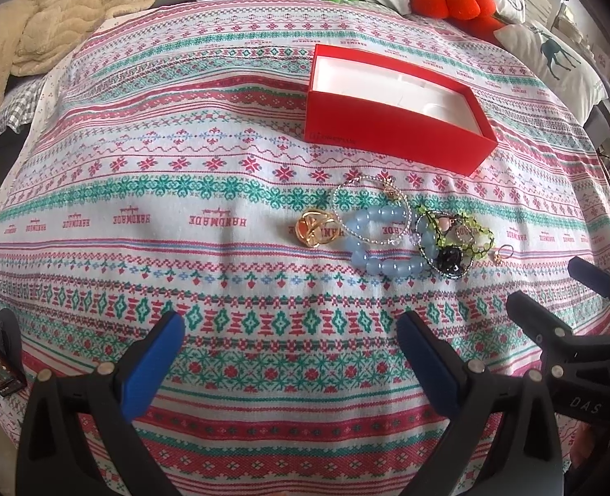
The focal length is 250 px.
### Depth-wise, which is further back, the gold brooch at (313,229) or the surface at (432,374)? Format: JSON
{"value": "gold brooch at (313,229)"}

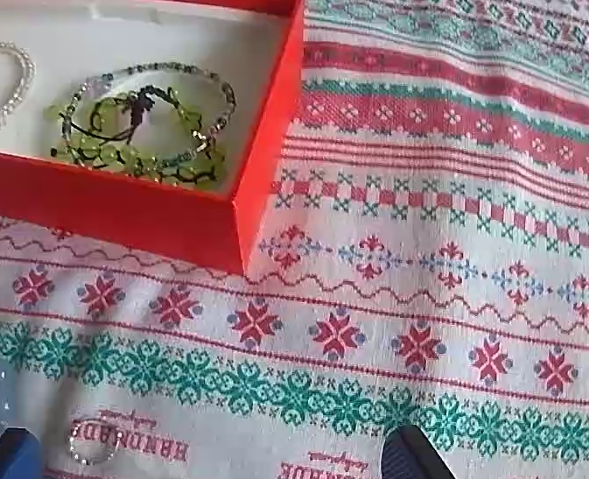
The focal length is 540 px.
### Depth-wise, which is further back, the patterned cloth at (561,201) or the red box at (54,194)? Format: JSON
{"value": "patterned cloth"}

